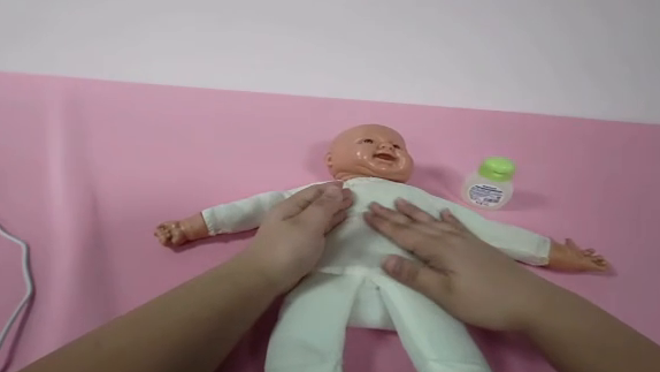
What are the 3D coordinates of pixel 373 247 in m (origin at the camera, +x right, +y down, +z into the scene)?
(0.040, 0.073, 0.386)

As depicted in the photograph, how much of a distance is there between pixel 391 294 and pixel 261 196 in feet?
0.677

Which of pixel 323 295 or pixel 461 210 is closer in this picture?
pixel 323 295

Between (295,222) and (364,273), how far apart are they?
0.288 ft

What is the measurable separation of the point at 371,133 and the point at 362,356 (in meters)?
0.303

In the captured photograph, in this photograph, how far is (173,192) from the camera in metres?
0.523

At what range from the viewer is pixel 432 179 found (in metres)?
0.595

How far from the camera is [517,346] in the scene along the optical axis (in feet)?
1.295

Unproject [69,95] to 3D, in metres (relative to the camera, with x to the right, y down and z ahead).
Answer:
(-0.571, -0.254, 0.722)

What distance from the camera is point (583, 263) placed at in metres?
0.462

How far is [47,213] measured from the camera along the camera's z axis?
460 millimetres

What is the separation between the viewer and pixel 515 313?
32.1cm

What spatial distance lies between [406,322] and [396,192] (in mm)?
181

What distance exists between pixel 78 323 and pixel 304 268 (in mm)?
217

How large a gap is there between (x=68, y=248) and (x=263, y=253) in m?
0.259

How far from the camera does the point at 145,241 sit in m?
0.442

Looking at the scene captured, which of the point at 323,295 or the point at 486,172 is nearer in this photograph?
the point at 323,295

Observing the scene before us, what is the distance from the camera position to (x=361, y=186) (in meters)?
0.459

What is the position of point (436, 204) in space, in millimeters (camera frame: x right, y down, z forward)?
(123, 25, 460)

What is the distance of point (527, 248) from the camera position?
0.450 m
